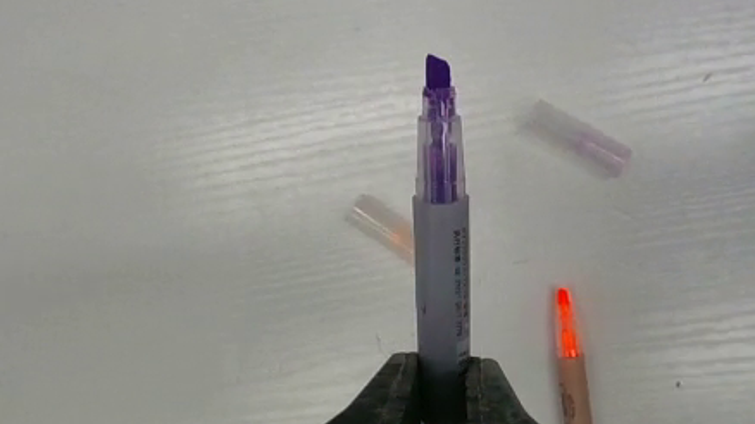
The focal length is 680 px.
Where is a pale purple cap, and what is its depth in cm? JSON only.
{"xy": [555, 124], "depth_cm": 24.7}
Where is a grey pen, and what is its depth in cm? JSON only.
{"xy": [440, 205], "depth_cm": 13.3}
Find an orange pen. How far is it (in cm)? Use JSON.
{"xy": [571, 357], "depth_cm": 25.9}
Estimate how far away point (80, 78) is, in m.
0.25
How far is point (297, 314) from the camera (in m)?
0.27
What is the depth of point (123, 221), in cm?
26.3
